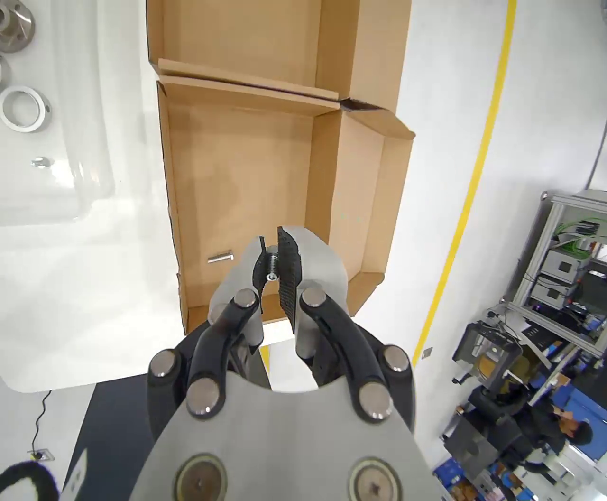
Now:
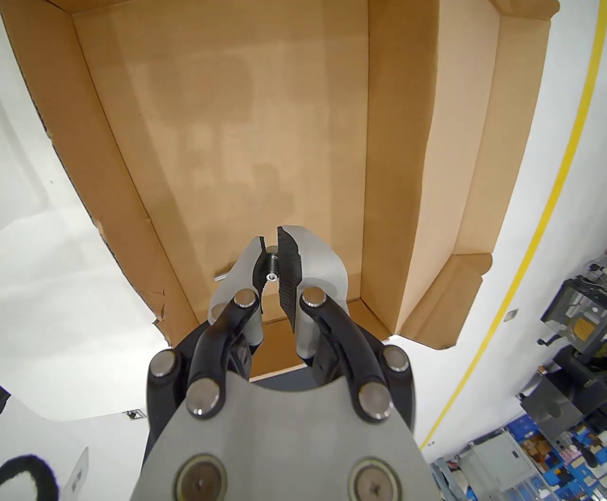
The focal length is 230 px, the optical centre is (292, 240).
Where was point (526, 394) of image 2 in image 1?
[448, 434]
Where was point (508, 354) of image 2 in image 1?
[428, 392]
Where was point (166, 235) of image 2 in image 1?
[184, 226]
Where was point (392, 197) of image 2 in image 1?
[318, 221]
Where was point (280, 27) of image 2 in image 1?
[271, 131]
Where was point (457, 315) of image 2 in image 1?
[358, 302]
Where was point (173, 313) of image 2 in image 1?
[181, 275]
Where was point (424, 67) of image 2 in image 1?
[332, 163]
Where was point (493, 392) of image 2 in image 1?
[419, 433]
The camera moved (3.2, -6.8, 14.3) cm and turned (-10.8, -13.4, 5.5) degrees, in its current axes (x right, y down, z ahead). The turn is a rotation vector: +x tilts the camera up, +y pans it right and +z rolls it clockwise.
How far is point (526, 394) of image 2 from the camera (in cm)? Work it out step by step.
In image 1: (448, 434)
Lens distortion: too large to triangulate
Depth ≈ 291.6 cm
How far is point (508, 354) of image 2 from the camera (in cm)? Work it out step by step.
In image 1: (428, 392)
Lens distortion: too large to triangulate
Depth ≈ 212.5 cm
